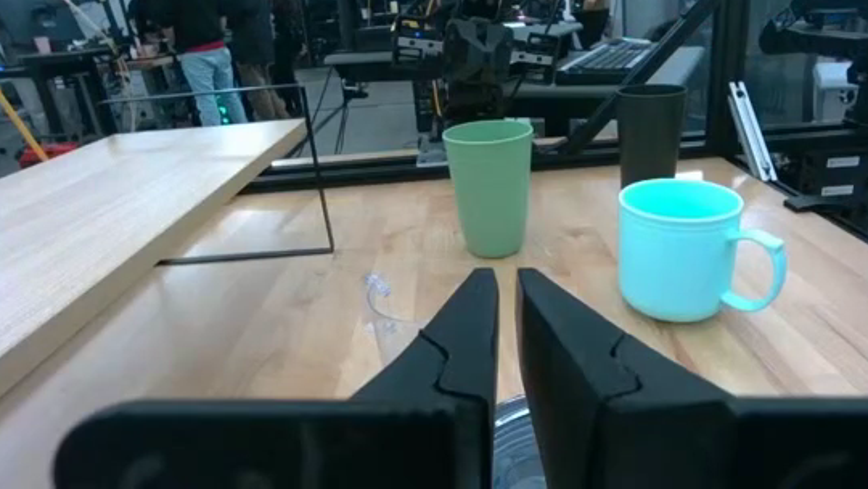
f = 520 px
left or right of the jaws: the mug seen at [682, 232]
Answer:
Looks like right.
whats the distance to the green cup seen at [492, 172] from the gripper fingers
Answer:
Approximately 36.8 centimetres.
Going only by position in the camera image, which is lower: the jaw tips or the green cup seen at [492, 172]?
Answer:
In the camera image, the jaw tips appear lower than the green cup seen at [492, 172].
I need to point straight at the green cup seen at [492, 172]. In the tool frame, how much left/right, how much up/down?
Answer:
It's 1.9 centimetres right and 7.9 centimetres down in the gripper's frame.
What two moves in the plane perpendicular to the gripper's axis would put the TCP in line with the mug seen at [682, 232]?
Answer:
In the tool frame, pointing the fingers straight at the mug seen at [682, 232] calls for a shift of 14.1 centimetres right and 8.3 centimetres down.
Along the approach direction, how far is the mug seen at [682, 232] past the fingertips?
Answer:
Still 22.9 centimetres.
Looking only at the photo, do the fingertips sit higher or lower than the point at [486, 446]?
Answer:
In the photo, the fingertips appear higher than the point at [486, 446].
